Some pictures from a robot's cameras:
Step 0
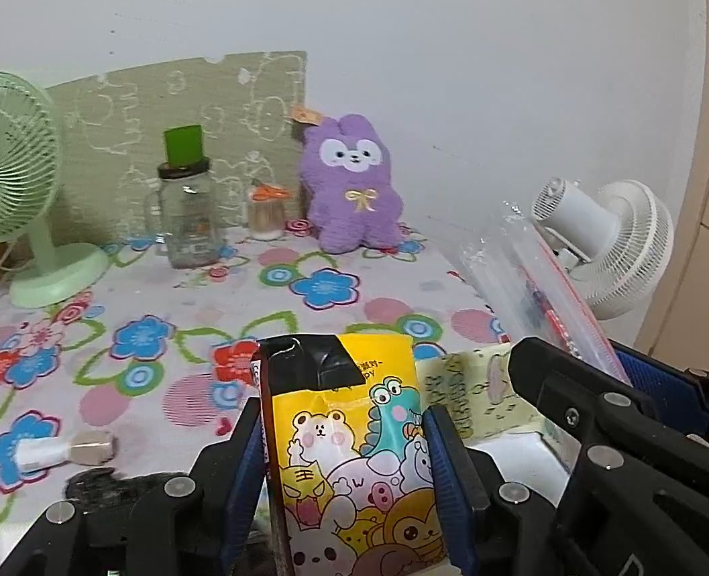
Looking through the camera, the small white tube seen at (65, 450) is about 24 cm away.
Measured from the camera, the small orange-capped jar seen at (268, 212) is 59 cm away.
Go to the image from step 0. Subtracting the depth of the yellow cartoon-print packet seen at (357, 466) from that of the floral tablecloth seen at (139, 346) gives 29 cm.
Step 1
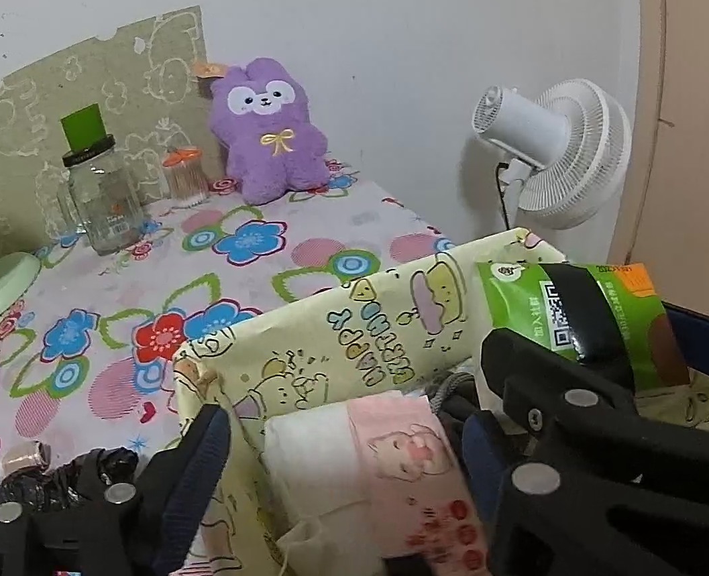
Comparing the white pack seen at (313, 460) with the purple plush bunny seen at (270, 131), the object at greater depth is the purple plush bunny.
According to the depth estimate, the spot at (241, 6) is 49 cm from the camera.
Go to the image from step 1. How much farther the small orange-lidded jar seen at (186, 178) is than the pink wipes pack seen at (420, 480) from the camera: 37 cm.
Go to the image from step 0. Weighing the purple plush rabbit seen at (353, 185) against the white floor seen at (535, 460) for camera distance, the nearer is the white floor.
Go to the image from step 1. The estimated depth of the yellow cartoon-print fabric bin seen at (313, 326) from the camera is 18 cm.
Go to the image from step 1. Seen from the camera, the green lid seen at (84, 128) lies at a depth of 38 cm.
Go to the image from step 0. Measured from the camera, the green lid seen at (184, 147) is 47 cm away.
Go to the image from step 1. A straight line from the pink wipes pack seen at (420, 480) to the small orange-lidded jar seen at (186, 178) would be 50 cm long.
